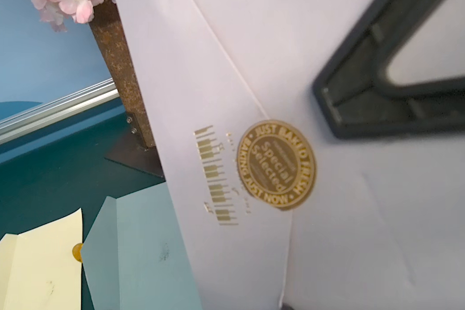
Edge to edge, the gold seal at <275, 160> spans 2.4cm.
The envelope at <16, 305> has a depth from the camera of 39.2cm.
